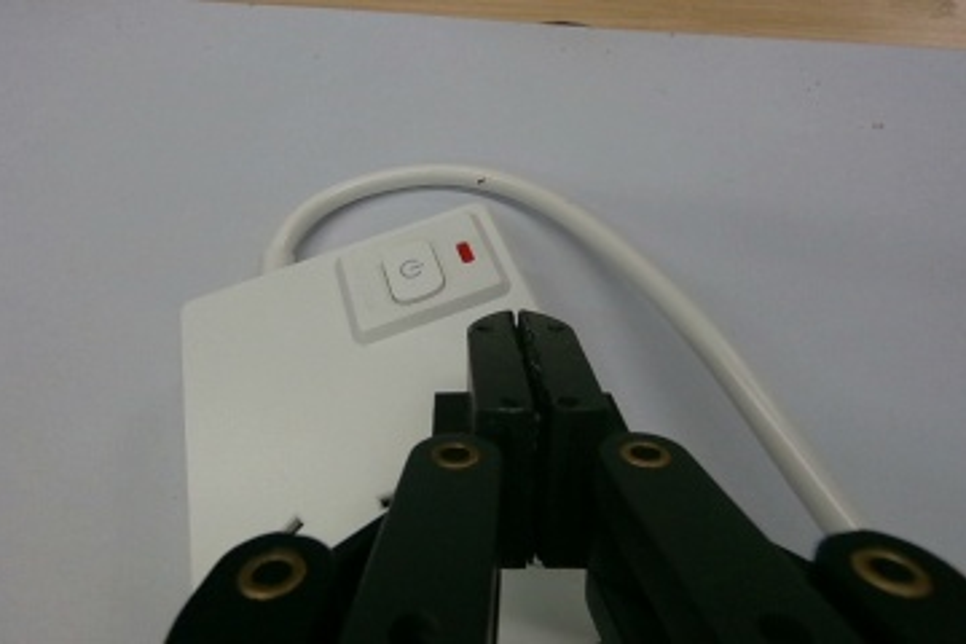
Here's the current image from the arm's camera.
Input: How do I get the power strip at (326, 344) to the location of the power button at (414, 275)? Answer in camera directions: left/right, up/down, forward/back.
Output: right: 2.0 centimetres, then up: 1.7 centimetres, then forward: 0.5 centimetres
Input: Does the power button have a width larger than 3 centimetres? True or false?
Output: false
